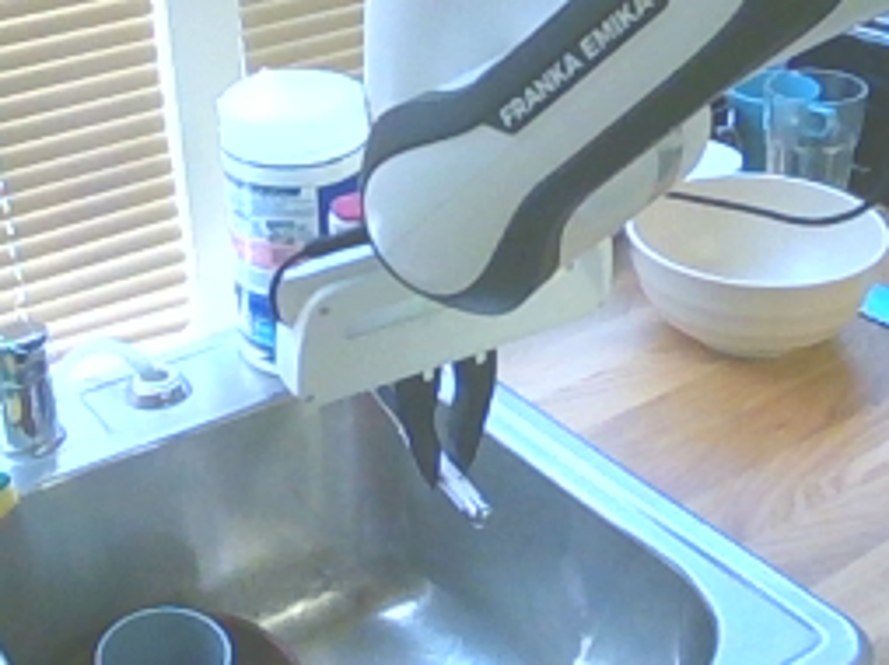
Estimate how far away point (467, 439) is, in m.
0.824
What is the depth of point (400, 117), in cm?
58.2
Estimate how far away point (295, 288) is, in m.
0.725
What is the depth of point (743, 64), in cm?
47.4
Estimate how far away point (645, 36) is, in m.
0.488
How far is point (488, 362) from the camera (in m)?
0.801
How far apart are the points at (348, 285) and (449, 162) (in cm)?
18.1
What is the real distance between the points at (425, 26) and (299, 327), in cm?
17.8
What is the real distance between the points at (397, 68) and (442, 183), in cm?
12.5
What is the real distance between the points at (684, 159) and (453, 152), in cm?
13.4
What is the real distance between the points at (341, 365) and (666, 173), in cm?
21.7
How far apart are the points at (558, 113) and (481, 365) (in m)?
0.310
